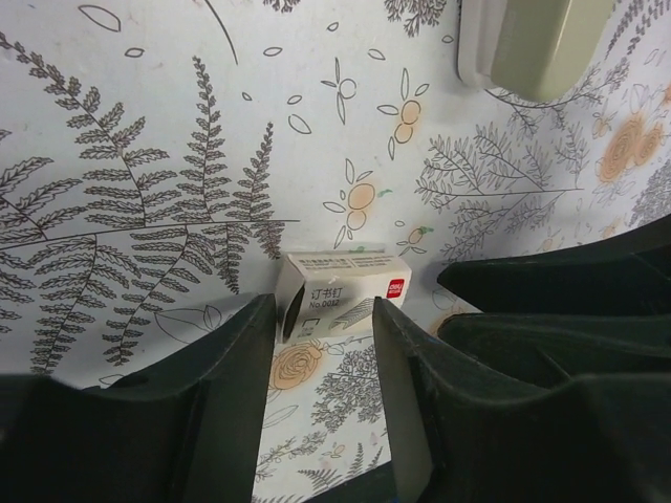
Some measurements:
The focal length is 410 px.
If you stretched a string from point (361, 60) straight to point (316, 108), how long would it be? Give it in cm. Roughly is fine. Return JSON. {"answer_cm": 2}
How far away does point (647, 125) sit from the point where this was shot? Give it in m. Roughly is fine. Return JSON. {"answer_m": 0.27}
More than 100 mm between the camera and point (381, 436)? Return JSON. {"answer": true}
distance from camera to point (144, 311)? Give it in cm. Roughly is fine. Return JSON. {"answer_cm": 13}
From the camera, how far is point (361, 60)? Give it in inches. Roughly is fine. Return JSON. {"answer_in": 5}
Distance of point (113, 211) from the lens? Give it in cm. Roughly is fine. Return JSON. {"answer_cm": 11}
